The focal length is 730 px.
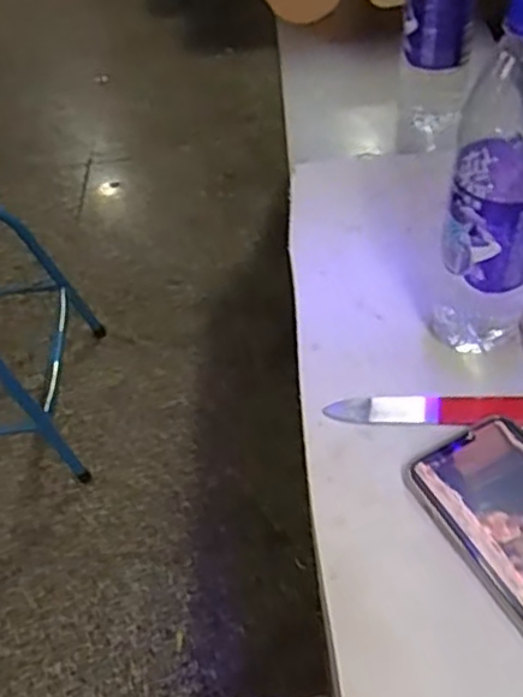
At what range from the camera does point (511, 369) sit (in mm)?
499

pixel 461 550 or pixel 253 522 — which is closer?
pixel 461 550

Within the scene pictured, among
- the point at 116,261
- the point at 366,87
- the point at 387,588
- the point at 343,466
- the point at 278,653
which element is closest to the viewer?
the point at 387,588

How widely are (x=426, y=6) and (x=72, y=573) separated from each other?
990mm

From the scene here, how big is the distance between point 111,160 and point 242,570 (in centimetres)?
128.2

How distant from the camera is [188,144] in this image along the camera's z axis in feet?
6.776

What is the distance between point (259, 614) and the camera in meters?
1.138

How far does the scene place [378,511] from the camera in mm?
432

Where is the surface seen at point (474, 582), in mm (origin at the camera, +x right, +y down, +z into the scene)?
(120, 131, 394)

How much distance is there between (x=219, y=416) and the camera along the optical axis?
1.402 m

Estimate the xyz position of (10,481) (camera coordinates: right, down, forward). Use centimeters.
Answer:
(-46.7, 25.0, 136.0)

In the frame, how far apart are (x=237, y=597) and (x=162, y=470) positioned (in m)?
0.295

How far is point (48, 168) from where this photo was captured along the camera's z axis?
201.0 cm

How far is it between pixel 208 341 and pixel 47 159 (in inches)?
34.12

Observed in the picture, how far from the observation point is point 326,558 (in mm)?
419

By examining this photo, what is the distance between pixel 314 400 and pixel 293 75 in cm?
47.4

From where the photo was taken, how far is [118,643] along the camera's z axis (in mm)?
1132

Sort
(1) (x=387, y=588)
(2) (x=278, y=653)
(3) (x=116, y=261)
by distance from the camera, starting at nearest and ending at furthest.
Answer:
(1) (x=387, y=588) < (2) (x=278, y=653) < (3) (x=116, y=261)

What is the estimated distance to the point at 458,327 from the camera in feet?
1.712

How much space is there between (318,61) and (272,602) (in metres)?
0.788

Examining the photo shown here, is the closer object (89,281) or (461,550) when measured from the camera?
(461,550)

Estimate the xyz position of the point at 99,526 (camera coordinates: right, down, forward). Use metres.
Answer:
(-0.287, 0.318, 1.278)

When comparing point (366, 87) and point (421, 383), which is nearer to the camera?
point (421, 383)
